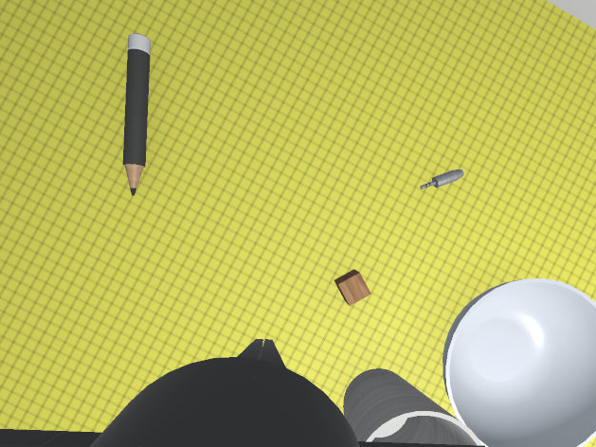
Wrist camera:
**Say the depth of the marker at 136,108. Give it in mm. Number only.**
274

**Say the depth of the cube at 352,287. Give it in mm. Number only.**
280

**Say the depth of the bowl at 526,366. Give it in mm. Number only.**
307

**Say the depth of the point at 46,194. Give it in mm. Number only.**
285

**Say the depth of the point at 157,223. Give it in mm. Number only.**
291

